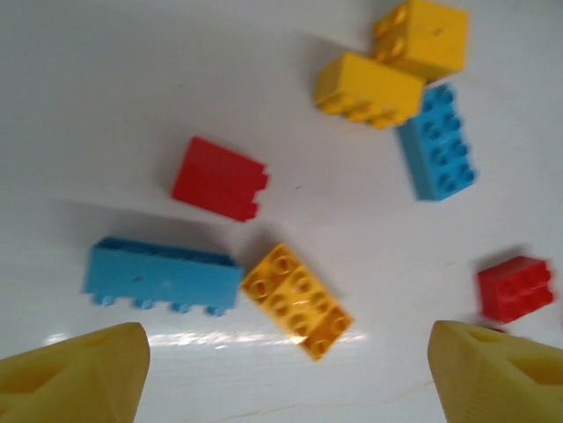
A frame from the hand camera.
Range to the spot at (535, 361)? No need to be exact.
3 in
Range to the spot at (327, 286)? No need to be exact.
8 in
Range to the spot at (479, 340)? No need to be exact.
3 in
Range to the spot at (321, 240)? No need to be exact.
8 in
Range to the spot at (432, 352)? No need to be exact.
4 in
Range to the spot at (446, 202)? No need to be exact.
9 in
